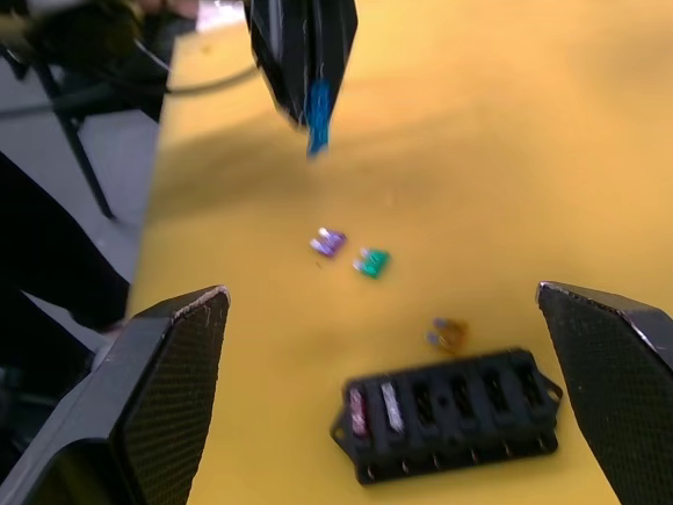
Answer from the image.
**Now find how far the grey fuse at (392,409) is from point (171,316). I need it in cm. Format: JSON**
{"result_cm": 14.3}

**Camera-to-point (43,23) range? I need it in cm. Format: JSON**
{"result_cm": 27.8}

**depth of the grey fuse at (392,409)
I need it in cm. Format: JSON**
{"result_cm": 19.5}

